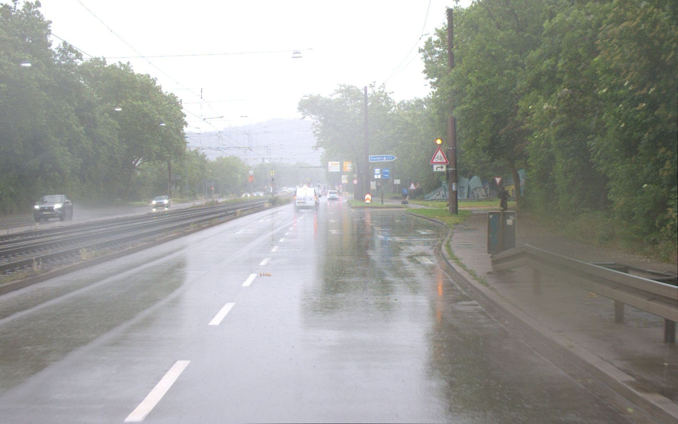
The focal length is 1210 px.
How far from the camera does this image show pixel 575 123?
118 ft

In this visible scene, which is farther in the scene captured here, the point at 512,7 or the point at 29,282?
the point at 512,7

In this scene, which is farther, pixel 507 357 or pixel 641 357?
pixel 507 357

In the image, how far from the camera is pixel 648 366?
10.0m

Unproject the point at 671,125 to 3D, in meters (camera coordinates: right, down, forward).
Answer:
(6.36, -1.55, 23.04)

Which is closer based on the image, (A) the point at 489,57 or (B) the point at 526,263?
(B) the point at 526,263

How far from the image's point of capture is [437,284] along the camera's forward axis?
6950 centimetres

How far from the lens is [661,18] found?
23.3 meters

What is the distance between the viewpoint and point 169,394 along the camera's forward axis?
9.47 metres

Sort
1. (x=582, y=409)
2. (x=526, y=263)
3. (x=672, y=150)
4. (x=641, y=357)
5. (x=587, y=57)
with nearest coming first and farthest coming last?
(x=582, y=409)
(x=641, y=357)
(x=526, y=263)
(x=672, y=150)
(x=587, y=57)

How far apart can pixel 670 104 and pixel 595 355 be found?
1348 cm

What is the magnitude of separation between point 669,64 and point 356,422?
17.6 meters

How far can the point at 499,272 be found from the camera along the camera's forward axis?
21362 mm

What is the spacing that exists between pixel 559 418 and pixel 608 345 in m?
3.47

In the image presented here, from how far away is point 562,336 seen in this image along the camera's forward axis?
1254 centimetres

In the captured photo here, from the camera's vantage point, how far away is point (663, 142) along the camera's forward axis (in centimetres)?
2343

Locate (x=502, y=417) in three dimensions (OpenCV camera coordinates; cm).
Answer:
(114, 143, 833)

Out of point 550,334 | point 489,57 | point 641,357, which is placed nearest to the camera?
point 641,357

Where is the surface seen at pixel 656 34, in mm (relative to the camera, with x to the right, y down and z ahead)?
(6016, -3237, 22780)

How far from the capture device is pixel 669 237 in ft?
78.2

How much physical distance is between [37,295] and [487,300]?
6.61 m

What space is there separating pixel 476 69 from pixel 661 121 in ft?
134

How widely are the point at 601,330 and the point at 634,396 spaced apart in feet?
12.9
